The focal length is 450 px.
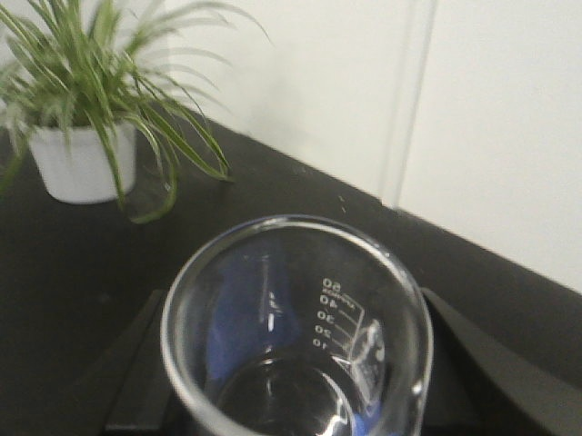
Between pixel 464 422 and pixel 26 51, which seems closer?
pixel 464 422

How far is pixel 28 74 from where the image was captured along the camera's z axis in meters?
0.68

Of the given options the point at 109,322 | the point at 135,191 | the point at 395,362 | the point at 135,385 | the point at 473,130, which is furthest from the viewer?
the point at 135,191

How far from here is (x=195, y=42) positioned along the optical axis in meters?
1.11

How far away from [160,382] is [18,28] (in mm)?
750

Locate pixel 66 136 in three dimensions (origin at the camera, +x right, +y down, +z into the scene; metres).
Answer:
(-0.268, -0.079, 0.542)

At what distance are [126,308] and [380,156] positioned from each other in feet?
1.62

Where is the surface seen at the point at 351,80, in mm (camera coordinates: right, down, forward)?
(106, -220, 807)

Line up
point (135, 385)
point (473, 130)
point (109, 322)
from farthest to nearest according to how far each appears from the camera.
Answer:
point (473, 130) > point (109, 322) > point (135, 385)

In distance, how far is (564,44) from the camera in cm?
56.1

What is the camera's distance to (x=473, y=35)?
2.080 feet

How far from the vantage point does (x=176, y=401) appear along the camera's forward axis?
82mm

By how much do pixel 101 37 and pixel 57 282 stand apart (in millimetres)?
390

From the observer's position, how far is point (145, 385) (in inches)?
3.20

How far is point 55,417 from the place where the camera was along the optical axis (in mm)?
70

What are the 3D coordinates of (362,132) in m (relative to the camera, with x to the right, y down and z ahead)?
(0.128, -0.130, 0.825)

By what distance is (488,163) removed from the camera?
0.67 m

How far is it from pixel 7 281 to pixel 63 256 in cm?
7.2

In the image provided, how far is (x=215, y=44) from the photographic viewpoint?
1.05 m

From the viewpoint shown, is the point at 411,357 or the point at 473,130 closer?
the point at 411,357

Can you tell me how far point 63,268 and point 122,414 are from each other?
23.46 inches

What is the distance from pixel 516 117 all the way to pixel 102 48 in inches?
23.77
